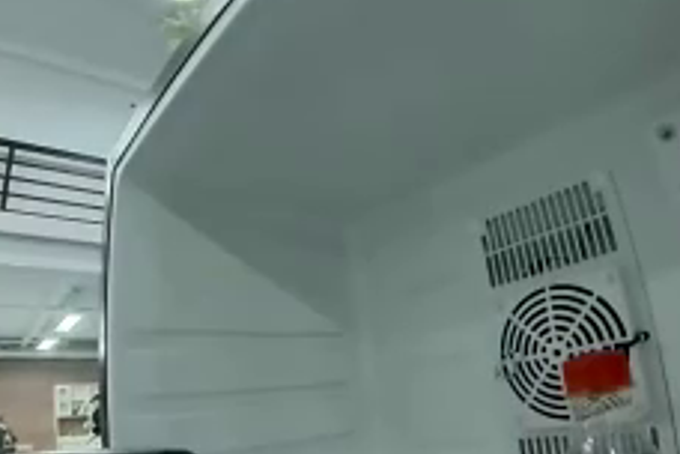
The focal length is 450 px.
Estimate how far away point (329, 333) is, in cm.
37.1
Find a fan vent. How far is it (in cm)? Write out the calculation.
Location: (559, 231)
Edge pixels: (483, 250), (607, 215)
Span in the image = √((607 − 483)² + (250 − 215)²) = 129 px
Physical span ≈ 8.6 cm
Distance = focal length × physical span ÷ span in the image = 450 × 8.6 ÷ 129 = 30.0 cm
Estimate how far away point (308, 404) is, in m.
0.337
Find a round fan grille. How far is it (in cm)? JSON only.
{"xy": [559, 321], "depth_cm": 25.7}
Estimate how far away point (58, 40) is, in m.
3.653
